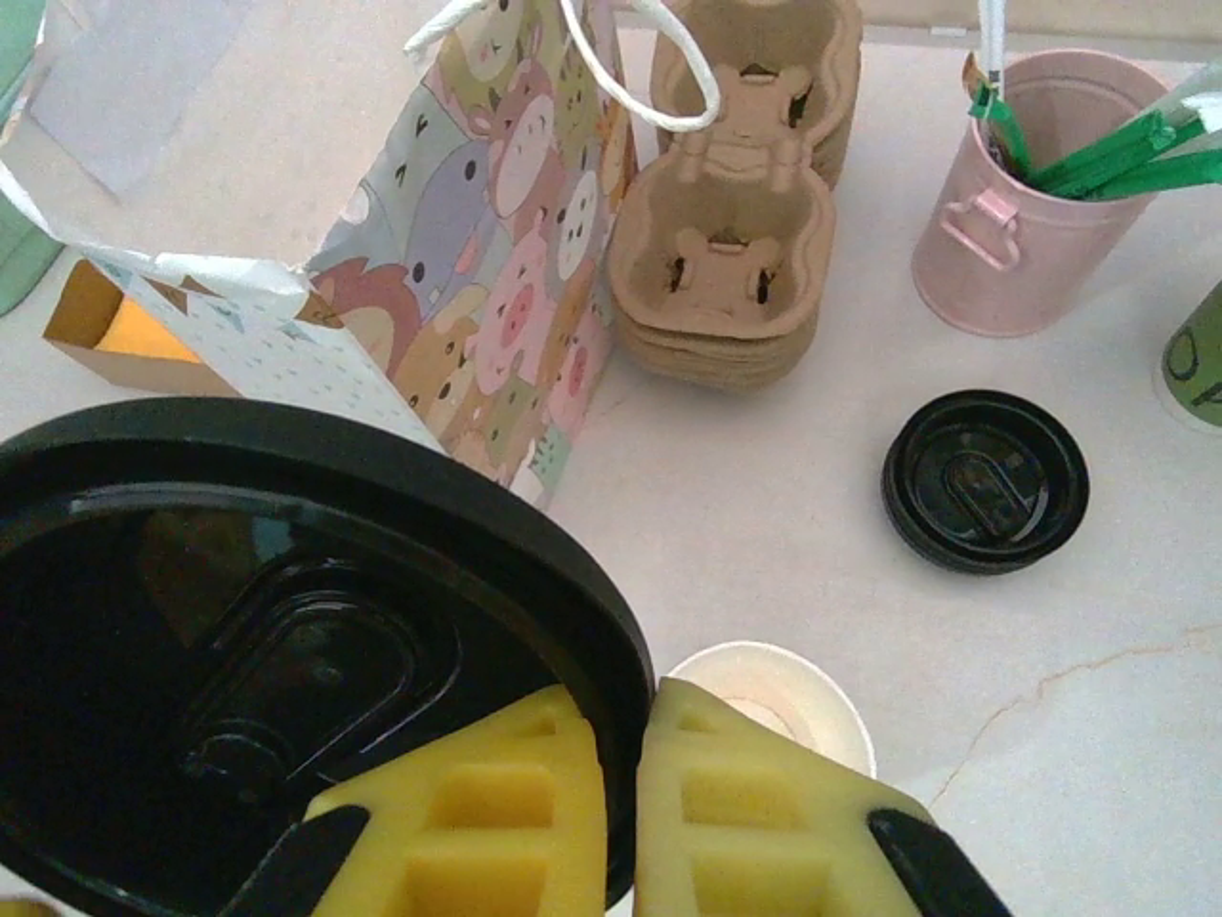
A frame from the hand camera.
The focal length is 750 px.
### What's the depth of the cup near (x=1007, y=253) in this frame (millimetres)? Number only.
366

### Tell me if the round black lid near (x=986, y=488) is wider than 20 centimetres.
No.

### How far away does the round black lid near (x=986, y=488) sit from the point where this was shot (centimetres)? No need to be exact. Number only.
37

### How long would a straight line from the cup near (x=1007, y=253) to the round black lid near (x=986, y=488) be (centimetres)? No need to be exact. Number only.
12

